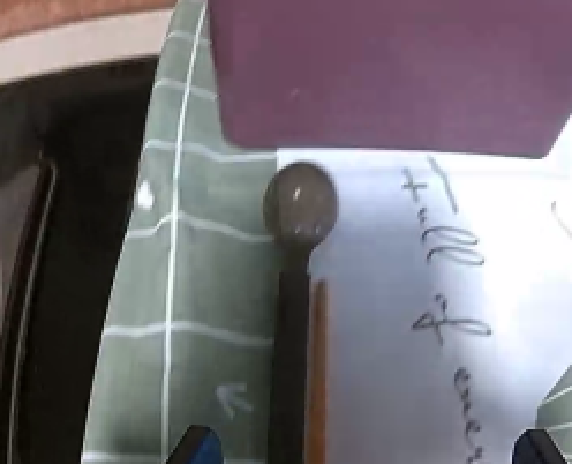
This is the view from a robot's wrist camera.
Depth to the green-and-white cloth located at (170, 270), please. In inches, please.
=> Around 7.3 inches
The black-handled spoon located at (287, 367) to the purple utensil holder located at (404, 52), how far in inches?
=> Around 5.4 inches
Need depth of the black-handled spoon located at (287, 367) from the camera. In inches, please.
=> Around 6.9 inches
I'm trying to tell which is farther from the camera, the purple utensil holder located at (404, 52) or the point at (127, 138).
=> The point at (127, 138)
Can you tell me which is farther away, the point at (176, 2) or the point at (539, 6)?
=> The point at (176, 2)
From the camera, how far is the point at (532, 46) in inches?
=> Around 7.4 inches
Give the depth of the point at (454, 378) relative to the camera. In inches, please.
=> Around 6.9 inches
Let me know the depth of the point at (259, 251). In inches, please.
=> Around 8.1 inches
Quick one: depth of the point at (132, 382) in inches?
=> Around 6.3 inches
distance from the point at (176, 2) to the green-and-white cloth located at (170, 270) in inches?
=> Around 9.0 inches
